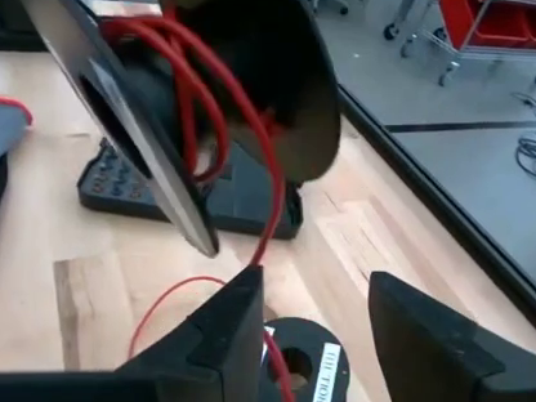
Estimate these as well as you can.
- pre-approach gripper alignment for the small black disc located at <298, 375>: 0.0 cm to the left / 12.1 cm down.
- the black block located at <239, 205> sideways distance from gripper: 4.8 cm to the left.
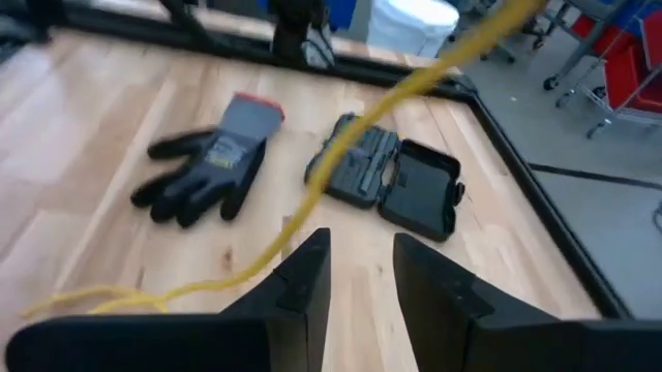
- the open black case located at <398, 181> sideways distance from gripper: 7.6 cm to the right.
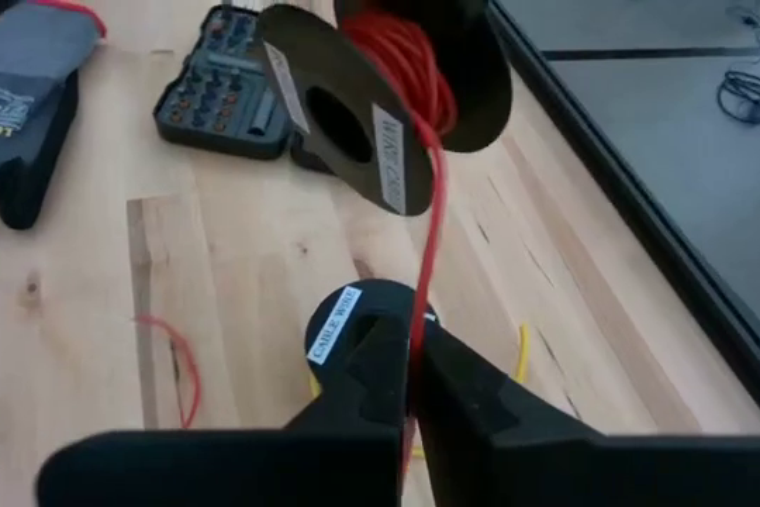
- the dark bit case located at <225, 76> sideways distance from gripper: 11.8 cm to the left.
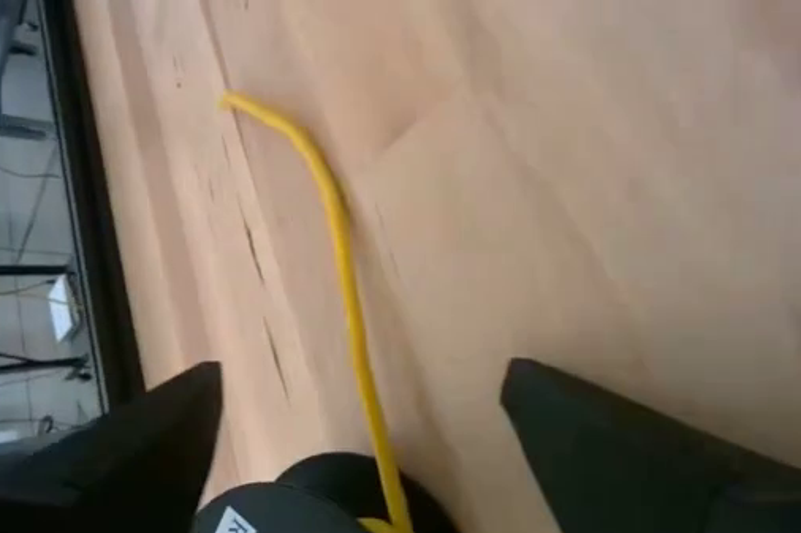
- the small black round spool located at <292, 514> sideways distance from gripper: 1.8 cm to the left.
